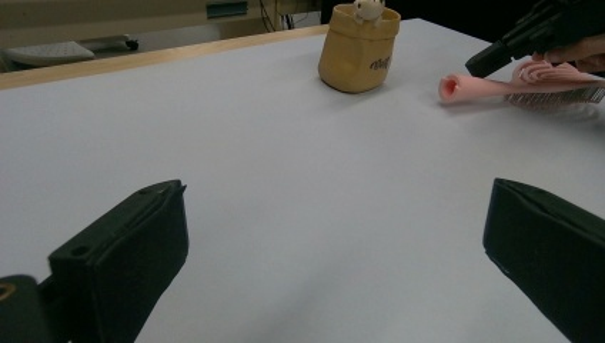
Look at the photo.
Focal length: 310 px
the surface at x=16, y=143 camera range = 23.4cm
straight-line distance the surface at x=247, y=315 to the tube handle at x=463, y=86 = 32.1cm
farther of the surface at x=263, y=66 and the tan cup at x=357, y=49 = the surface at x=263, y=66
